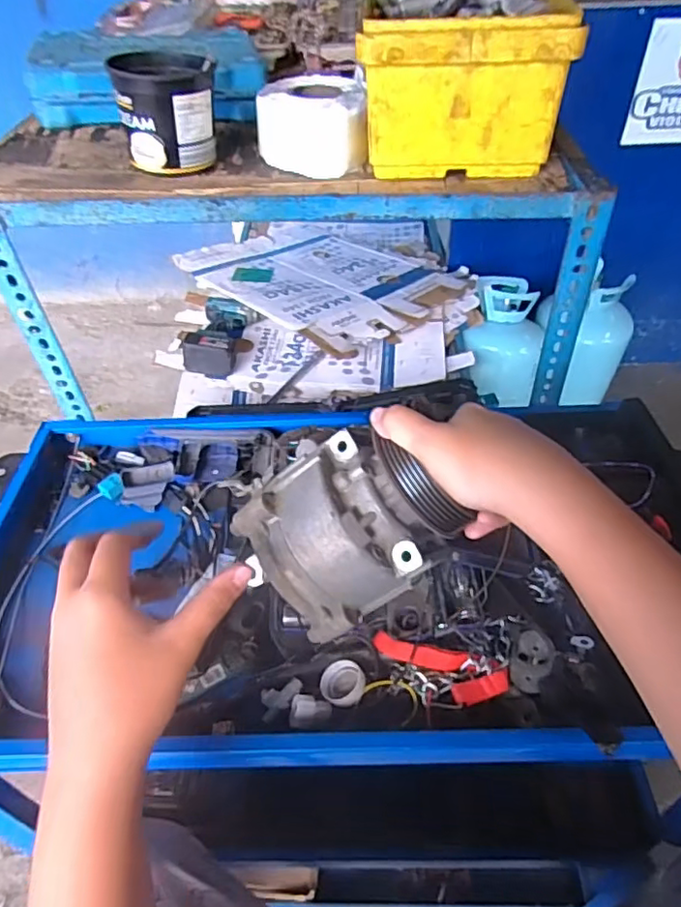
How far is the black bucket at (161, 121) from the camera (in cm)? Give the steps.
Edges: (162, 52), (163, 176)
Physical size ≈ 12.2 cm
Size in pixels = sqrt((163 - 162)^2 + (176 - 52)^2) = 124 px
Focal length ≈ 590 px
Depth = focal length * physical size / size in pixels = 590 * 12.2 / 124 = 58.0 cm
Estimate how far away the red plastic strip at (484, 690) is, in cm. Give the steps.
Edges: (452, 697), (509, 680)
Physical size ≈ 4.4 cm
Size in pixels = sqrt((509 - 452)^2 + (697 - 680)^2) = 59 px
Depth = focal length * physical size / size in pixels = 590 * 4.4 / 59 = 44.0 cm
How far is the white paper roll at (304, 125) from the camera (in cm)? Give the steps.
Edges: (256, 122), (366, 122)
Physical size ≈ 11.5 cm
Size in pixels = 366 - 256 = 110 px
Depth = focal length * physical size / size in pixels = 590 * 11.5 / 110 = 61.7 cm
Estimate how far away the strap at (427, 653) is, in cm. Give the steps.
Edges: (372, 639), (468, 663)
Physical size ≈ 7.7 cm
Size in pixels = sqrt((468 - 372)^2 + (663 - 639)^2) = 99 px
Depth = focal length * physical size / size in pixels = 590 * 7.7 / 99 = 45.9 cm
